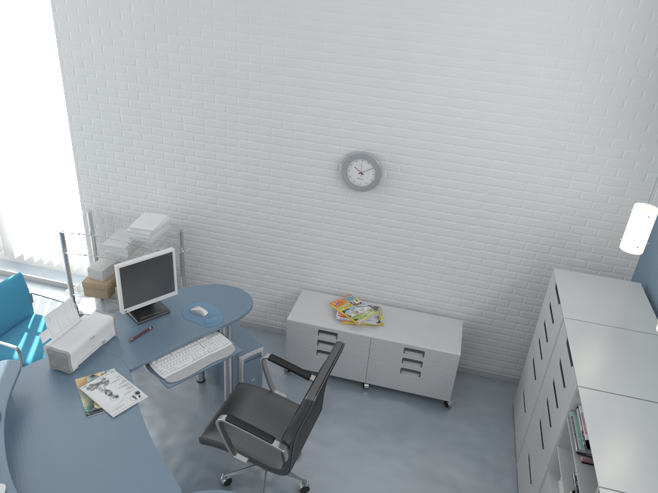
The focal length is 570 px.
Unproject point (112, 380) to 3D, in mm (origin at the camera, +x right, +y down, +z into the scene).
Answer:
(-1141, 705, 2997)

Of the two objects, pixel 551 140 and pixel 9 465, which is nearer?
pixel 9 465

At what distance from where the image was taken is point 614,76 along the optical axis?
329 cm

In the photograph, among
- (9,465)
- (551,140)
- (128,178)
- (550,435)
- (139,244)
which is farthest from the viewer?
(128,178)

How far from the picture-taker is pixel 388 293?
432 centimetres

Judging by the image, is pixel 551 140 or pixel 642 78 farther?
pixel 551 140

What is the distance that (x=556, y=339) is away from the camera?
10.6ft

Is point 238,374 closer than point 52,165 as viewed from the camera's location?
Yes

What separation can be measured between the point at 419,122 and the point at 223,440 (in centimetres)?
226

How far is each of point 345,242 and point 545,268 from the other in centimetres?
141

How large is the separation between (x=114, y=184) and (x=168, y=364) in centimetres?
188

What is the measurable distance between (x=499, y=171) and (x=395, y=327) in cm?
129

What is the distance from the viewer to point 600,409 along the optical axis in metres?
2.51

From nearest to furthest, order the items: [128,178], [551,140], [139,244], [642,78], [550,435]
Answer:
[550,435] → [642,78] → [551,140] → [139,244] → [128,178]

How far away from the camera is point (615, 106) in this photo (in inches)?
132

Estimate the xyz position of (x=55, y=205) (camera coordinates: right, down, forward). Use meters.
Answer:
(-2.29, -0.34, 4.78)

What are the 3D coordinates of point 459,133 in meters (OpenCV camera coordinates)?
(0.84, -0.73, 3.65)

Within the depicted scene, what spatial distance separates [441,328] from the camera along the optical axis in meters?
4.10

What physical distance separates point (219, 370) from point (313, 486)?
1.10m

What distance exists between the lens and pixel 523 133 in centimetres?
355

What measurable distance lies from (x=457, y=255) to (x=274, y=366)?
1608mm

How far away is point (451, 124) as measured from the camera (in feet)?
11.9

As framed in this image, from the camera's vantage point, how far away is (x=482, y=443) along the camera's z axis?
150 inches
